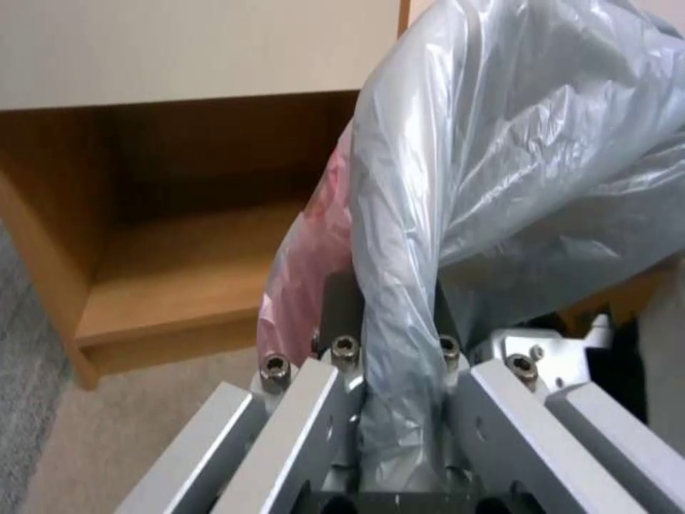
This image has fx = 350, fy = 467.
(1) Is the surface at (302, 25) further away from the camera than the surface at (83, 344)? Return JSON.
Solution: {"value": false}
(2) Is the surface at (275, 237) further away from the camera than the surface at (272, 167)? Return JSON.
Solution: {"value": false}
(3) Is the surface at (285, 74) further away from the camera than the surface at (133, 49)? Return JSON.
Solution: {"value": true}
